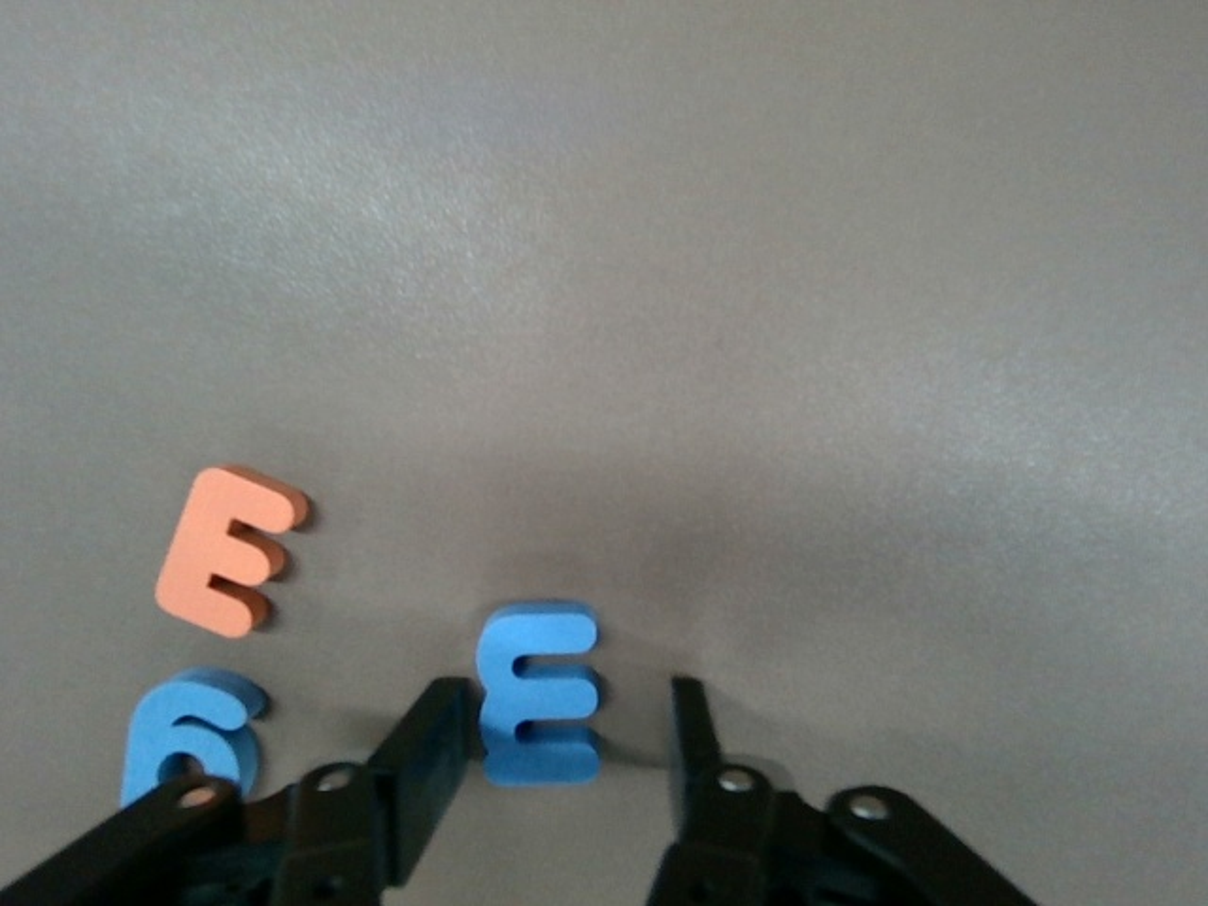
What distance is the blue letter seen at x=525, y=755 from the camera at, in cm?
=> 14.9 cm
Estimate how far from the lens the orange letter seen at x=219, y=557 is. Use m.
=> 0.144 m
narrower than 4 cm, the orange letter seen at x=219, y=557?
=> Yes
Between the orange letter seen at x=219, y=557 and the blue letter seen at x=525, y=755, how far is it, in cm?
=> 7.3 cm
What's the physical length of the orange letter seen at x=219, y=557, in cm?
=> 3.3 cm
